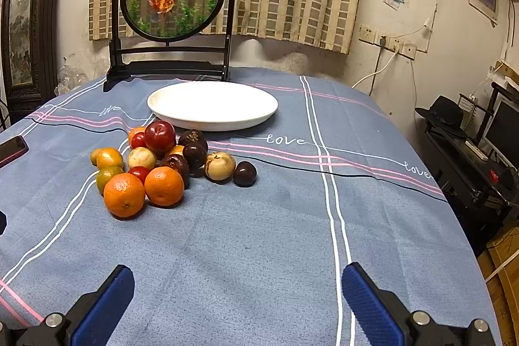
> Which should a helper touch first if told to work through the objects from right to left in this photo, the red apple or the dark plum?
the dark plum
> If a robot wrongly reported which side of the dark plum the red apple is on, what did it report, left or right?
right
